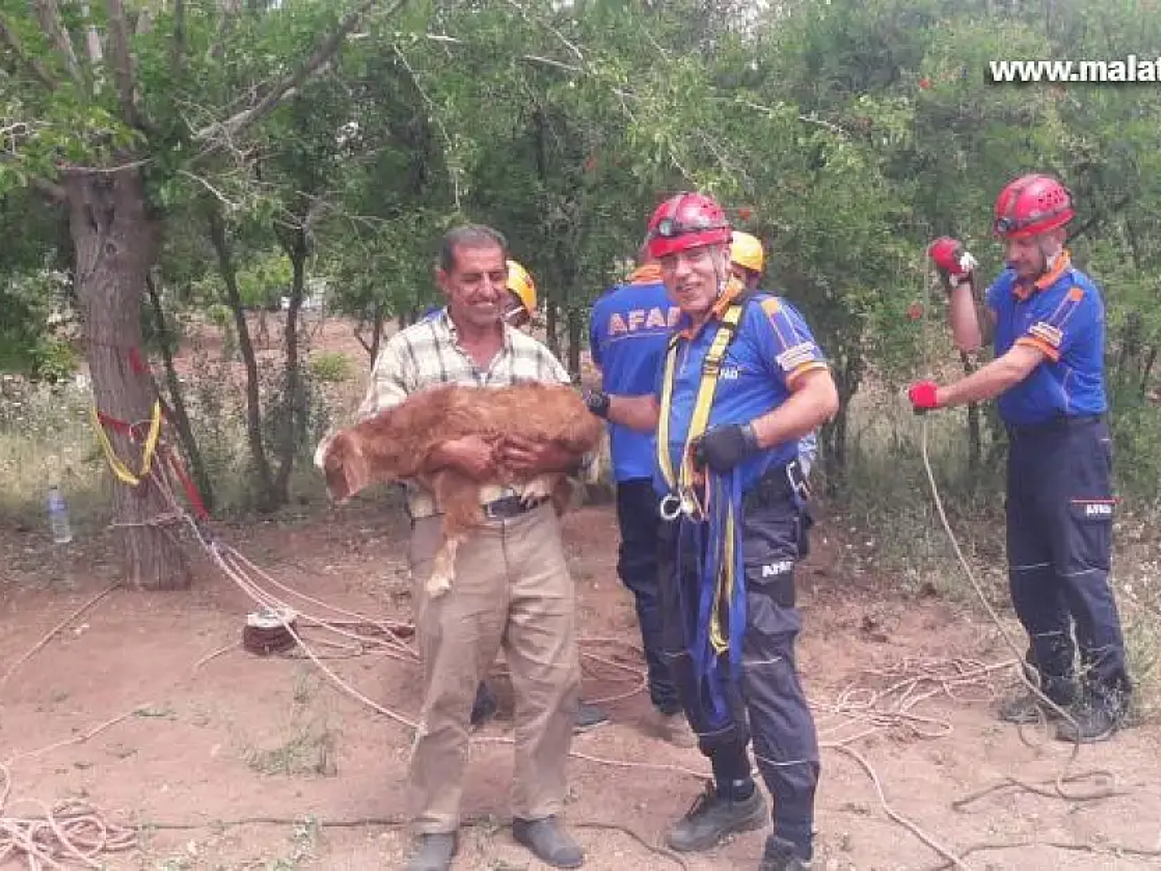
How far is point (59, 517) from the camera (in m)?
6.457
